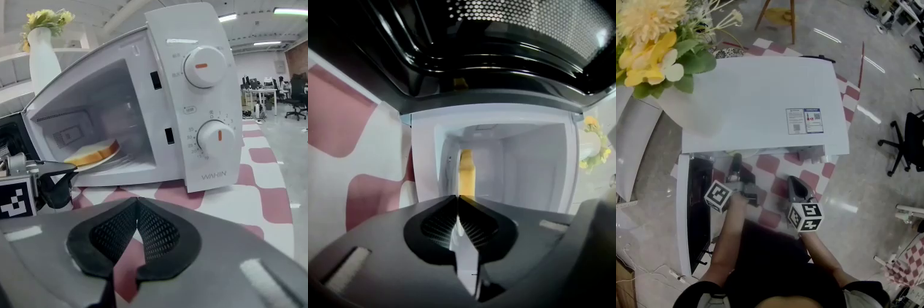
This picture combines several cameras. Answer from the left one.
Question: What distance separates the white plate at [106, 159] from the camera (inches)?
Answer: 8.7 in

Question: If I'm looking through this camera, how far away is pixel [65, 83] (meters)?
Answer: 0.127 m

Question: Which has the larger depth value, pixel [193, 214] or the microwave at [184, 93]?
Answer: The microwave at [184, 93]

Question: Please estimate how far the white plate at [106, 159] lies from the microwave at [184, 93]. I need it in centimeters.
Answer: 19.1 cm

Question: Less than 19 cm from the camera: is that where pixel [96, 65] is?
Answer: Yes

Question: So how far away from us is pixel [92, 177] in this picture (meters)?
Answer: 0.216 m

